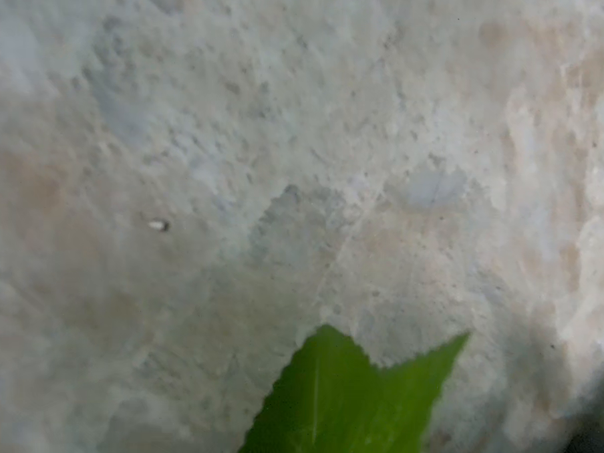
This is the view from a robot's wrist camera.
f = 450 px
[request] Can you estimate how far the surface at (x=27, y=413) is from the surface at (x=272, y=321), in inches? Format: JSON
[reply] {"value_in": 1.6}
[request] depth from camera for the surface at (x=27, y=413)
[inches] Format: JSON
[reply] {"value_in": 2.9}
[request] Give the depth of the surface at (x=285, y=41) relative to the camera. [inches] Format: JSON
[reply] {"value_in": 3.1}
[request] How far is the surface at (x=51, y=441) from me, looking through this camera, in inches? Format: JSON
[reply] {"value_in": 2.9}
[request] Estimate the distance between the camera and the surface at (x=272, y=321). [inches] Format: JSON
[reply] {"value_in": 3.5}
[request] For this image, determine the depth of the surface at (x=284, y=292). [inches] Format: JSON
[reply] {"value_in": 3.5}
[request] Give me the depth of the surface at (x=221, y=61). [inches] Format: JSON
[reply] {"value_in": 2.9}
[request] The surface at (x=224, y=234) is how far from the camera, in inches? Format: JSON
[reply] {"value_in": 3.2}
